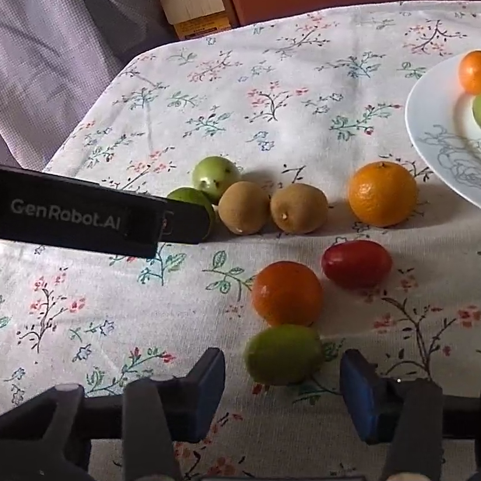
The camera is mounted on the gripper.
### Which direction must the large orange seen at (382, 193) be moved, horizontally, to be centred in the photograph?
left

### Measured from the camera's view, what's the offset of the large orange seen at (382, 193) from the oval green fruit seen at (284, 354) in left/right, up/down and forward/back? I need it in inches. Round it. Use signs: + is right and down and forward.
(+2, -3, +1)

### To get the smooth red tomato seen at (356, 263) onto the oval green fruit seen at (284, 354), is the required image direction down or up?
down

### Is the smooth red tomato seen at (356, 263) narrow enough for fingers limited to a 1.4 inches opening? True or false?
true

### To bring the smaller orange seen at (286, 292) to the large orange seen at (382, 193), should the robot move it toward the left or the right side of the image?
right

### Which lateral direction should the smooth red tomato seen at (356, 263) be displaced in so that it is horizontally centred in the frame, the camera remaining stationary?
left

